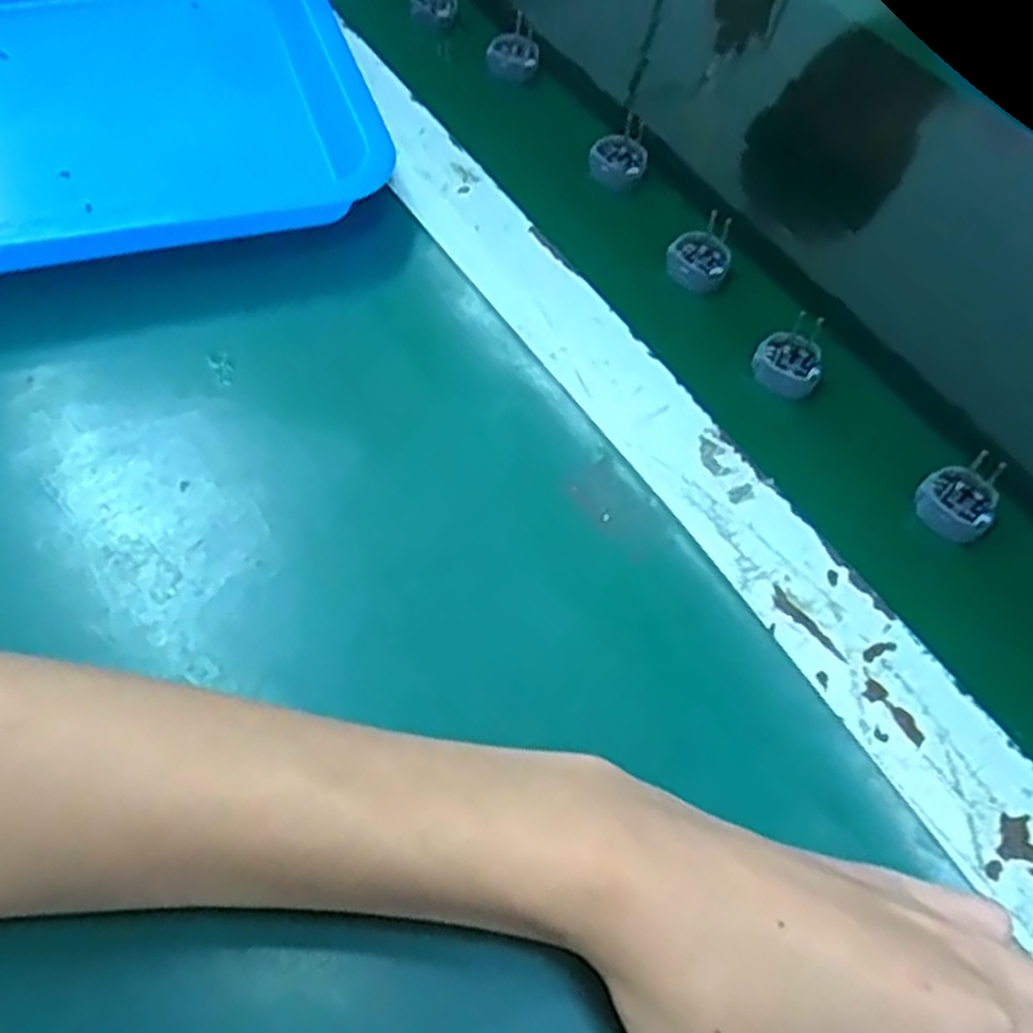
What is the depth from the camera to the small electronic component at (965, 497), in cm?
36.9
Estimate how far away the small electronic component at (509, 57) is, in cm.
53.1
